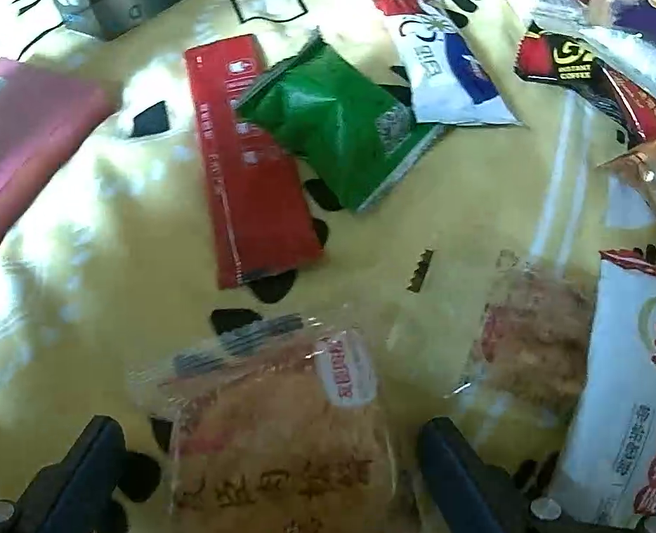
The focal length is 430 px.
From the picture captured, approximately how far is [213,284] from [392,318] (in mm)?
55

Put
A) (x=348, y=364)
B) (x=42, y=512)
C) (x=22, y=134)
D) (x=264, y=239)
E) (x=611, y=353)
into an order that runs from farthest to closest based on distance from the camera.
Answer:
(x=22, y=134)
(x=264, y=239)
(x=348, y=364)
(x=611, y=353)
(x=42, y=512)

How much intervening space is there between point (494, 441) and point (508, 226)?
2.54 inches

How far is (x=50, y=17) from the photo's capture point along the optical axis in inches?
9.49

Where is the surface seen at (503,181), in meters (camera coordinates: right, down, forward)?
(0.059, -0.029, 0.134)

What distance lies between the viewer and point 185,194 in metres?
0.15

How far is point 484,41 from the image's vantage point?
0.566ft

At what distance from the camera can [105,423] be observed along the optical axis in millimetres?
93

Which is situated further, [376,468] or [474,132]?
[474,132]

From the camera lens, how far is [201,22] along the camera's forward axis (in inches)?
7.80

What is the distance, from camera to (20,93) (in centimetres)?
18.1

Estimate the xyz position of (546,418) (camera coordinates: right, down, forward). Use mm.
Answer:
(60, 38, 100)

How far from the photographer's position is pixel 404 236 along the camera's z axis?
12.9 centimetres

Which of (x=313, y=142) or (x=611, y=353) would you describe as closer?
(x=611, y=353)

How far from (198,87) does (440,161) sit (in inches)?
4.18

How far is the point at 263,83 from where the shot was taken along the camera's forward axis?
5.34 inches

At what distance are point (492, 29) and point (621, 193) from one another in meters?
0.10

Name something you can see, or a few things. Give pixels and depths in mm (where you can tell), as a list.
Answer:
- clear-wrapped pastry packet (281,493)
- green packet (337,122): 133 mm
- yellow patterned cloth (49,276): 139 mm
- long red sachet (246,157): 149 mm
